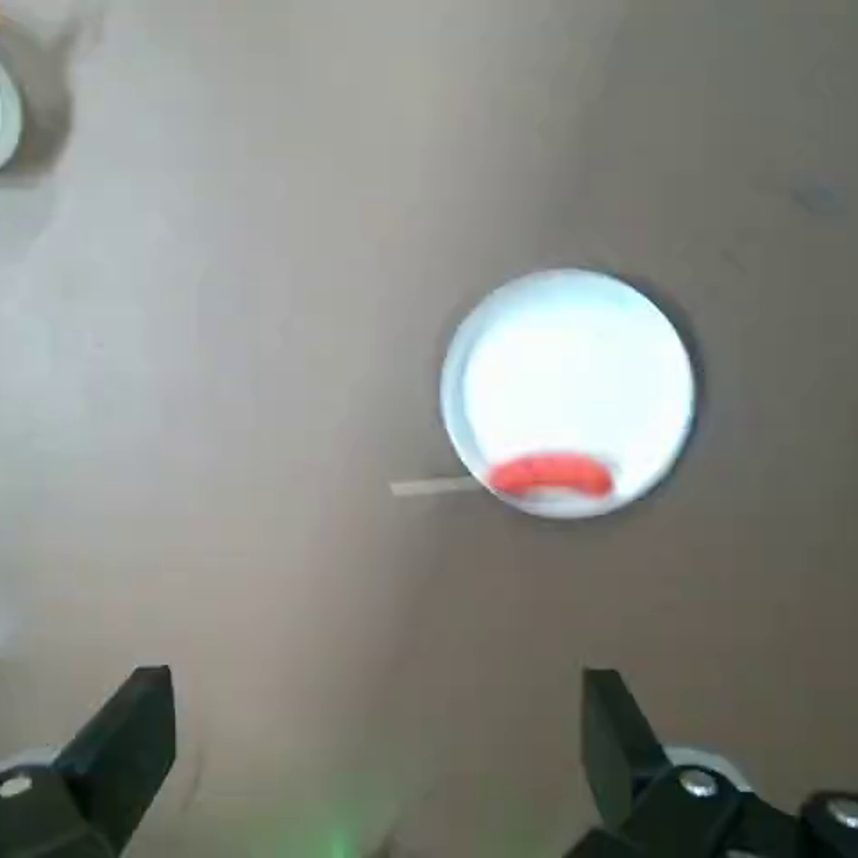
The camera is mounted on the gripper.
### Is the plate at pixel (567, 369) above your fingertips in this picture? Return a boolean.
True

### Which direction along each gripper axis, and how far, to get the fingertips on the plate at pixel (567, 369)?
Right: 12.0 cm, then up: 5.9 cm, then forward: 38.6 cm

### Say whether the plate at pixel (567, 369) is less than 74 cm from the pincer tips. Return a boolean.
True

